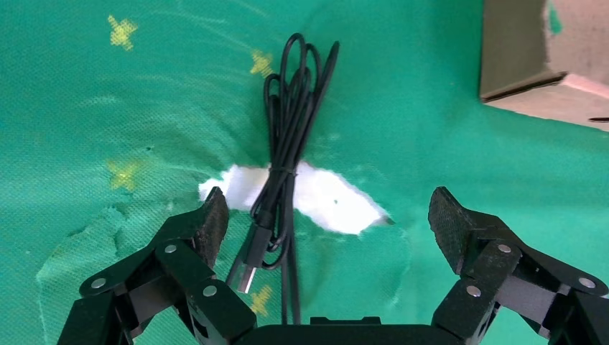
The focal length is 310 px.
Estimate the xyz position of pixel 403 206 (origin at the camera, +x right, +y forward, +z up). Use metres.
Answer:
(0.068, 0.219, -0.021)

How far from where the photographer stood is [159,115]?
17.8 cm

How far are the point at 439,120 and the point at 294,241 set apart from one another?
0.14m

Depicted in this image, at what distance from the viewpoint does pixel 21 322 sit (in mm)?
158

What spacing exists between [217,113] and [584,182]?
30.9 cm

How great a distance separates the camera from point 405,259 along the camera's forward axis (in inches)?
8.57

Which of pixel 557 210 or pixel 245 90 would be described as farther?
pixel 557 210

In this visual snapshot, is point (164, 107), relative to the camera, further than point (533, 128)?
No

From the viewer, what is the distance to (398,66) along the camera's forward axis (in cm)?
22.1

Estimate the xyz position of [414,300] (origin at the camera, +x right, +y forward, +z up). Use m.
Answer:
(0.076, 0.219, -0.088)

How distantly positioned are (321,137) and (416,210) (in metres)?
0.09

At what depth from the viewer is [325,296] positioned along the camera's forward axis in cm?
20.2

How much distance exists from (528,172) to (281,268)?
21.3cm

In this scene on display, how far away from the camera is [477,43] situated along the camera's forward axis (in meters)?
0.24

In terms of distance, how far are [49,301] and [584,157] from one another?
0.40 meters

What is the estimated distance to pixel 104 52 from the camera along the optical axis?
0.17m

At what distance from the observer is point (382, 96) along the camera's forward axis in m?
0.22

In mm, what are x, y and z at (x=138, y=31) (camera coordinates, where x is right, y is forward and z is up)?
(-96, 177, 82)

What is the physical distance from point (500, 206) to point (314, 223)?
0.15 metres

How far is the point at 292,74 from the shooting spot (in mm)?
197

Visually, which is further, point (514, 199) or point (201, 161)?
point (514, 199)
